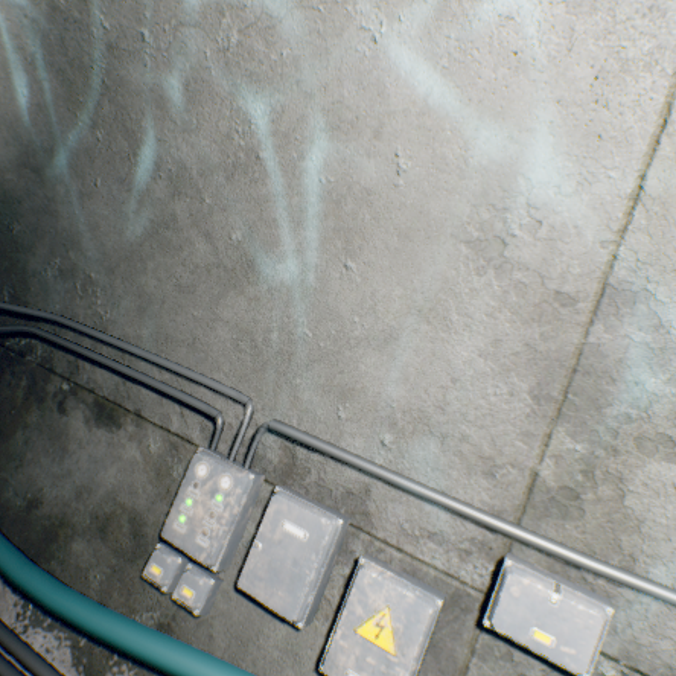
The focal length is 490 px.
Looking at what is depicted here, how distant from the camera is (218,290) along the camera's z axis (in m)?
2.09

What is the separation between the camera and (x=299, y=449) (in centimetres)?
194

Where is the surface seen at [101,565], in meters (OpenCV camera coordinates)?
(-1.07, 1.03, 2.09)

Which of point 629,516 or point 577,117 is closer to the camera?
point 577,117

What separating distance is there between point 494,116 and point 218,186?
107 cm

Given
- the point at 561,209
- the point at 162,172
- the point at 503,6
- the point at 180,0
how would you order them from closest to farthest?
the point at 503,6, the point at 561,209, the point at 180,0, the point at 162,172

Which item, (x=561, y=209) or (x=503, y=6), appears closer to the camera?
(x=503, y=6)

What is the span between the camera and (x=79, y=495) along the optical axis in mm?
2231

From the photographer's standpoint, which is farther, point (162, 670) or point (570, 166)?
point (162, 670)

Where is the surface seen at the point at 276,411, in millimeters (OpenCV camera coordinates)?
(-264, 311, 1999)

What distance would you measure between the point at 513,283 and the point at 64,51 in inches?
81.6

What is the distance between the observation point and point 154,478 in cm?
215

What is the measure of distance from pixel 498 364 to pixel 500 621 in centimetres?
78

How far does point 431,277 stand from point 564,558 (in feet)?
3.15

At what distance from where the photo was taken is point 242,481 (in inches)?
73.5

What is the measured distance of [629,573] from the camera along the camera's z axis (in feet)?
4.80

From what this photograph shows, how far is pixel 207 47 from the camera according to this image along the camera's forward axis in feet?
5.73

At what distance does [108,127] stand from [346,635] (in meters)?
2.25

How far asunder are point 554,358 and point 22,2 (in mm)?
2533

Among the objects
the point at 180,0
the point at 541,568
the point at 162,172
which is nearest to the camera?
the point at 541,568

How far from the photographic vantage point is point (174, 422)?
7.16 ft

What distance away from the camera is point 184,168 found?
2.02 metres

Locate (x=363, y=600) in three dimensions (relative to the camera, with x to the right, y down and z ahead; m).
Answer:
(0.08, 0.88, 1.60)
